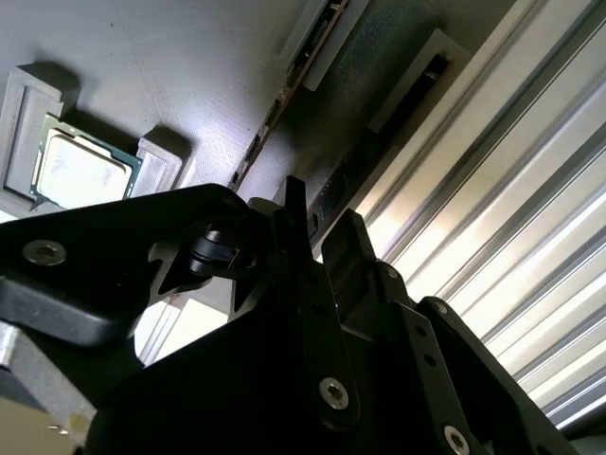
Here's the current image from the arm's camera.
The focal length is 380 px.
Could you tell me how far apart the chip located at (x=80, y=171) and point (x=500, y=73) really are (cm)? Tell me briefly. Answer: Looks like 16.6cm.
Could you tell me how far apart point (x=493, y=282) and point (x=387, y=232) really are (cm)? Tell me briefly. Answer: Looks like 6.4cm.
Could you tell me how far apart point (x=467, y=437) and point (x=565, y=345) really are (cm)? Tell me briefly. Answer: Looks like 19.4cm.
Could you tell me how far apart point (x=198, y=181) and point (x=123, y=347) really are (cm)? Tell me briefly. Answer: Looks like 10.1cm.
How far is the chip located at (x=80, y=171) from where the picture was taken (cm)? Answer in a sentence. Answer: The chip located at (x=80, y=171) sits about 14.4cm away.
